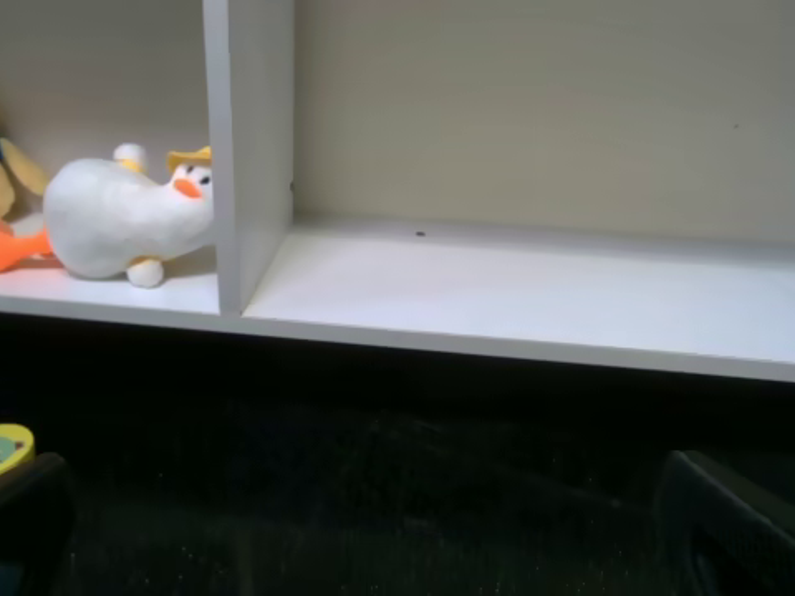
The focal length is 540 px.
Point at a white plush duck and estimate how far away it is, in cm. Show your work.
Pixel: (126, 222)
Edges: (89, 276), (94, 159)
Size in the image = sqrt((94 - 89)^2 + (276 - 159)^2) = 117 px
Real size: about 7.4 cm
Depth = focal length * real size / size in the image = 540 * 7.4 / 117 = 34.2 cm
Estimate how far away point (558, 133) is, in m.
0.448
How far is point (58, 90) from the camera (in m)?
0.436
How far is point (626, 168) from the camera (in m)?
0.455
